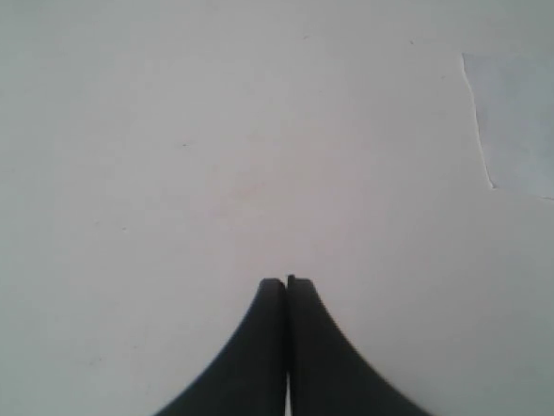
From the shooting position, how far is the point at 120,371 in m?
0.245

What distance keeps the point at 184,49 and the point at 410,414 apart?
42.0 centimetres

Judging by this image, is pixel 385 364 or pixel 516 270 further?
pixel 516 270

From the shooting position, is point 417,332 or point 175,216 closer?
point 417,332

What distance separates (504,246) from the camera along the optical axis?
0.280 m

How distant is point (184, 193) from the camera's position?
1.050 ft

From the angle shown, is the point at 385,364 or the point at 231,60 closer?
the point at 385,364

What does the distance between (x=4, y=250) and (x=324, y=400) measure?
289mm

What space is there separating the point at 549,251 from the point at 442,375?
0.105 m

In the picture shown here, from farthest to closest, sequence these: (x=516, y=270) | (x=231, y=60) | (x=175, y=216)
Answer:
(x=231, y=60) → (x=175, y=216) → (x=516, y=270)

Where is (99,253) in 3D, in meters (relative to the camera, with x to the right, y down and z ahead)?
(-0.110, 0.028, 0.290)

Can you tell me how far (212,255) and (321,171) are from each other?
0.100 meters

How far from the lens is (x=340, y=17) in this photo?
454 millimetres

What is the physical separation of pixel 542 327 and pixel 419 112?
185mm

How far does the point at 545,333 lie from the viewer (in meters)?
0.242

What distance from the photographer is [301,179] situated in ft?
1.067

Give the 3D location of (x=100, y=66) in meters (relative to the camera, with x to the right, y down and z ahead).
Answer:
(-0.160, -0.128, 0.418)

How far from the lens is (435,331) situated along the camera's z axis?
0.806 ft

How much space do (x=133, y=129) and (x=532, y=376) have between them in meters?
0.309

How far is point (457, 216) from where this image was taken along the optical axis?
29.7cm

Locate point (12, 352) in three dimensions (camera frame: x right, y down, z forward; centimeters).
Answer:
(-14.1, 7.7, 25.4)

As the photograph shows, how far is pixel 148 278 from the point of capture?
0.907 feet

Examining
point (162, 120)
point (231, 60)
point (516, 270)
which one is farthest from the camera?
point (231, 60)
